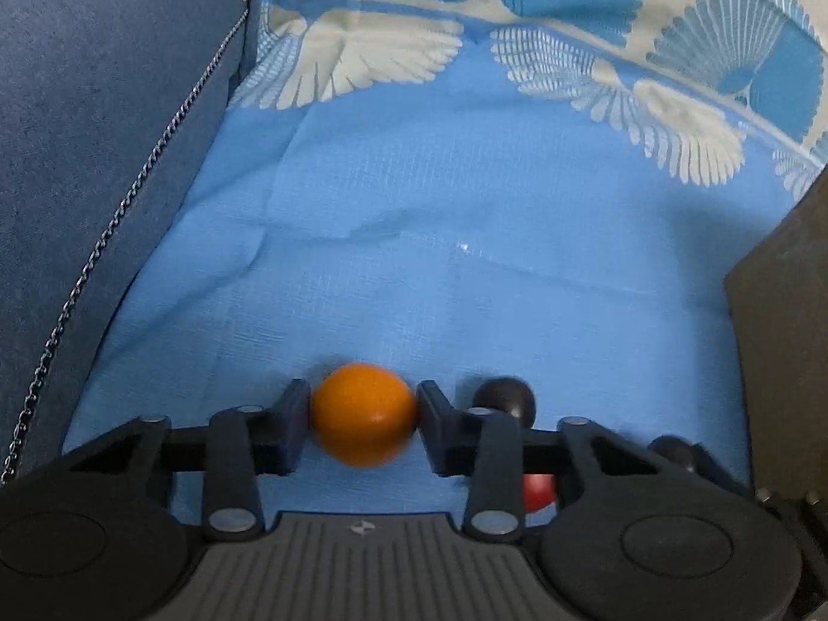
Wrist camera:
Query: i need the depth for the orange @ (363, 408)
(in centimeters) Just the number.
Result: 13.0
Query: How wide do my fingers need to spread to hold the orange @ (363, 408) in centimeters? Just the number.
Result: 3.3
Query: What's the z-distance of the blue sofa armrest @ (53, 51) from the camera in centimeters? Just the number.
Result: 12.0
